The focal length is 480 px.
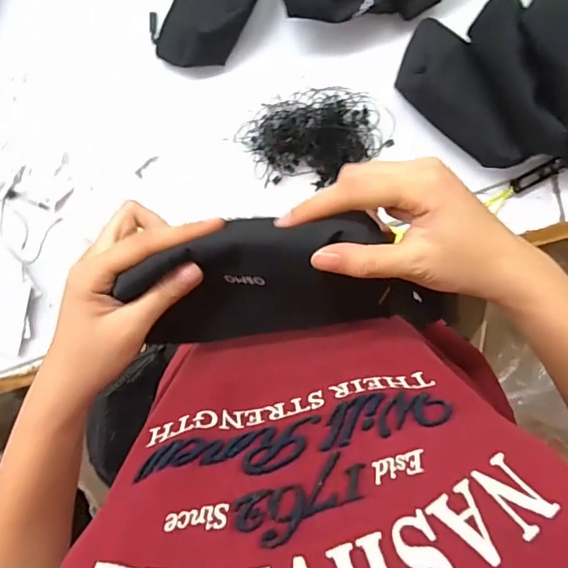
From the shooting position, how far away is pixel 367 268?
254 mm

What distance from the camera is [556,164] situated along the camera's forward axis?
1.789ft

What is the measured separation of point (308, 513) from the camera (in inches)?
7.86

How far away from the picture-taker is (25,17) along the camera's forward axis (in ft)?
1.855

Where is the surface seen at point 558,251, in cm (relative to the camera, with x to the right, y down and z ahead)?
(64.4, -7.9, 108.2)

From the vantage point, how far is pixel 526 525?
0.178 m

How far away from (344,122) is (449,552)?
46.4 cm

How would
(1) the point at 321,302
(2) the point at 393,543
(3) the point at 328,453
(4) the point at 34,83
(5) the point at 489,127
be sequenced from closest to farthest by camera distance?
(2) the point at 393,543
(3) the point at 328,453
(1) the point at 321,302
(5) the point at 489,127
(4) the point at 34,83

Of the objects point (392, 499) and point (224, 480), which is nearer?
point (392, 499)

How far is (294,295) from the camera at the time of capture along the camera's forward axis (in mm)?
330

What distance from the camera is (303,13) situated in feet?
1.602

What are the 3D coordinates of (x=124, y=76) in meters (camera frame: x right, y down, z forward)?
(-0.186, -0.245, 0.557)

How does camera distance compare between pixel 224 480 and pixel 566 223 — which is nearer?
pixel 224 480

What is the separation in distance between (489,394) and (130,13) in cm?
55.5

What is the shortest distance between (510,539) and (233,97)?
1.666 feet

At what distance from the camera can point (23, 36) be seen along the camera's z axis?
569mm

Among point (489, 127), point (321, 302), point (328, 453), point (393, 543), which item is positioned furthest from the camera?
point (489, 127)

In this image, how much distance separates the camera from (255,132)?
0.556 m

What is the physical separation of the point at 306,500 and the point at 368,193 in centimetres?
15.1

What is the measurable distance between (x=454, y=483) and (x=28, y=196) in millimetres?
571

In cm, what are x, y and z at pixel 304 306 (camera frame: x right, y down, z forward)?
(1.6, 1.5, 33.6)

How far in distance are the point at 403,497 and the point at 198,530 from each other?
0.084m
